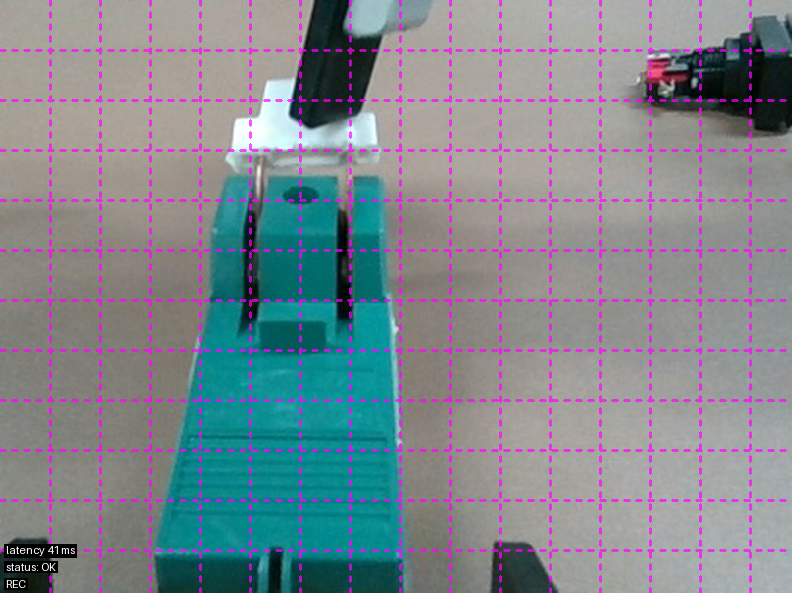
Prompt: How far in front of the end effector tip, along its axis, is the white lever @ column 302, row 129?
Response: 0.053m

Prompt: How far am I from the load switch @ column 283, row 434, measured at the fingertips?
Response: 0.040m

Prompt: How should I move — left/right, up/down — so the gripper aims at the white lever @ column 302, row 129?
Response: right: 0.006m, up: 0.106m

